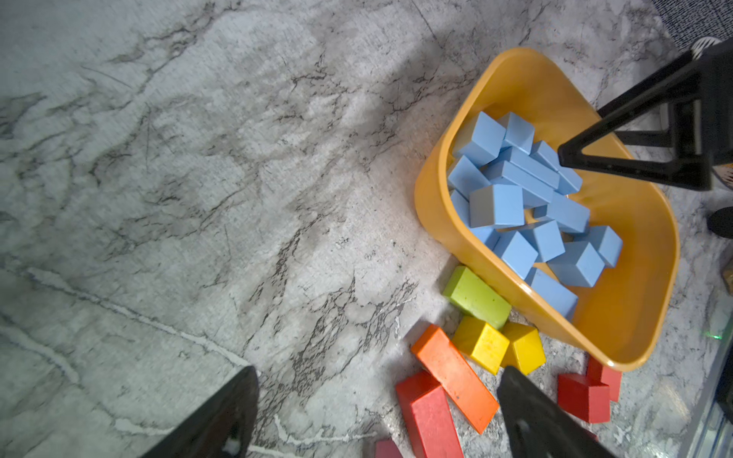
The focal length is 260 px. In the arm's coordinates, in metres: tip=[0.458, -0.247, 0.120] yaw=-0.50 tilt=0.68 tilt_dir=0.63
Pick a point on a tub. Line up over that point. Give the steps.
Tub: at (436, 221)
Spot straight below the gripper: (330, 323)
Offset right in the image ≈ 0.070 m
Offset up in the image ≈ 0.069 m
Image right, in the arm's axes = (cos(yaw), sin(yaw)) = (cos(-0.50), sin(-0.50)) = (0.878, -0.479)
Image up, in the arm's axes = (-sin(yaw), cos(yaw)) = (0.479, 0.878)
Move = offset right * image right + offset up * image up = 0.070 * (0.878, -0.479) + 0.069 * (0.479, 0.878) = (0.095, 0.027) m
Goal = tip + move = (0.458, -0.247) + (0.095, 0.027) = (0.553, -0.220) m
Distance to move = sqrt(0.095^2 + 0.027^2) = 0.099 m
Lined up to begin with (within 0.02 m)? 0.099 >= 0.02, so no
